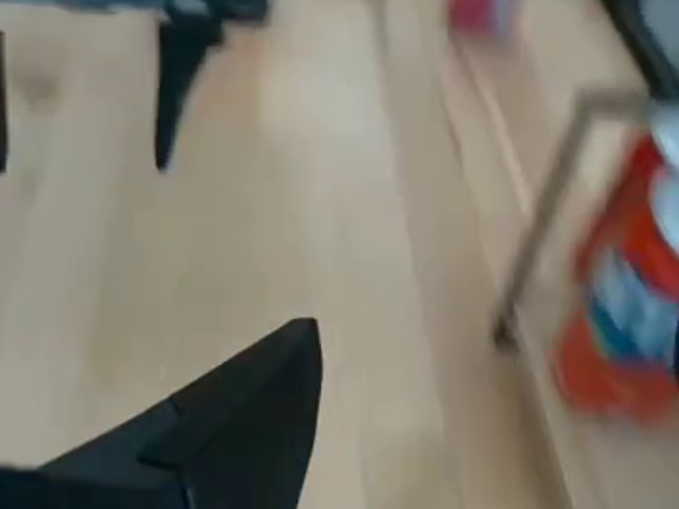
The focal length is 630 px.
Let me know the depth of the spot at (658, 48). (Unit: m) Roughly 0.515 m.
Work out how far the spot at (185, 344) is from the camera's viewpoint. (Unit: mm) It's about 356 mm away.
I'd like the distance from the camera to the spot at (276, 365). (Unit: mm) It's 87 mm away.
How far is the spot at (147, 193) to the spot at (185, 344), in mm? roughly 117 mm
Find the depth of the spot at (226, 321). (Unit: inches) It's about 14.3 in away.
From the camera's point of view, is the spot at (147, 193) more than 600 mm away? No.
